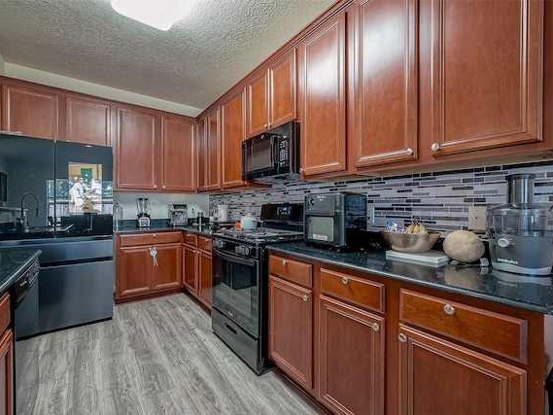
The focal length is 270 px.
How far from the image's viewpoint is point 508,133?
1.06 meters

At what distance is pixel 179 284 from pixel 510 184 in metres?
3.23

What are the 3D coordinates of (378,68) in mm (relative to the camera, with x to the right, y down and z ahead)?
(551, -756, 1492)

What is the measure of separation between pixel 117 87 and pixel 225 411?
11.6 ft

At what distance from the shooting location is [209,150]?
3.35m

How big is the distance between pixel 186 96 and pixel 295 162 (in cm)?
227

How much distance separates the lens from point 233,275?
81.8 inches

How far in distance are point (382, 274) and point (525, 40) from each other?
3.29 ft

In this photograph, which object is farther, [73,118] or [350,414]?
[73,118]

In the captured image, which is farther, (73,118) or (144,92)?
(144,92)

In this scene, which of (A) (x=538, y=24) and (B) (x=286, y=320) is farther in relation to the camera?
(B) (x=286, y=320)

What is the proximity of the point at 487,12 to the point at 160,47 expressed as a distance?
2342mm

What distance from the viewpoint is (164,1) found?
5.41 feet

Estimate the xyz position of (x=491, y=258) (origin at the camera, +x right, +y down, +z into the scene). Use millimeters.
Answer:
(895, 211, 1165)

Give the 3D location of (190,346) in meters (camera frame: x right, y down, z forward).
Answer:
(-0.70, 1.12, 2.16)

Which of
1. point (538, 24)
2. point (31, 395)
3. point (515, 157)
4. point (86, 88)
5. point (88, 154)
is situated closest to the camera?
point (538, 24)

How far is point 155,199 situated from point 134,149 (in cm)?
78

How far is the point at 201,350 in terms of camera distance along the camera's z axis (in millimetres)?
2109

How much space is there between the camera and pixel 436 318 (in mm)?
988

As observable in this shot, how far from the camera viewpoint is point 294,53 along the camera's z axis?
2049 millimetres

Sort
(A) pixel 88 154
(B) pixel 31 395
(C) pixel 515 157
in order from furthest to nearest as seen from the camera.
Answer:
(A) pixel 88 154 → (B) pixel 31 395 → (C) pixel 515 157

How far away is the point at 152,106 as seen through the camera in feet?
11.8

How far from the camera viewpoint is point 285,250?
168 centimetres
